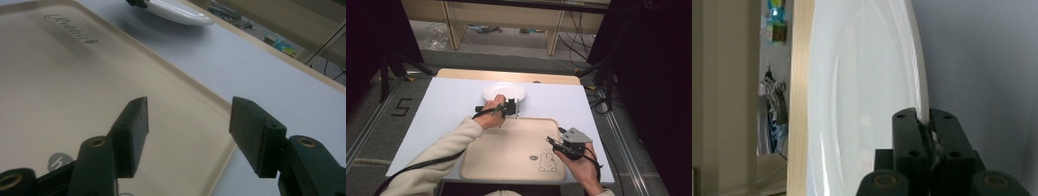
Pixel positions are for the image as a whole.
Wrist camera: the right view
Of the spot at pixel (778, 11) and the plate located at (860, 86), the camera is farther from the spot at pixel (778, 11).
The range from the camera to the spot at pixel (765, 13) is 220.7 cm.
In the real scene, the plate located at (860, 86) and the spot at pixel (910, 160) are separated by 12.9 cm, point to point.
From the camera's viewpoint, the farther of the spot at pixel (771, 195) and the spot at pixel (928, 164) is the spot at pixel (771, 195).
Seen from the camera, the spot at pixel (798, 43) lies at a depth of 36.7 cm.
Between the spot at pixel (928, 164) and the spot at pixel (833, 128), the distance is 15.5 cm.
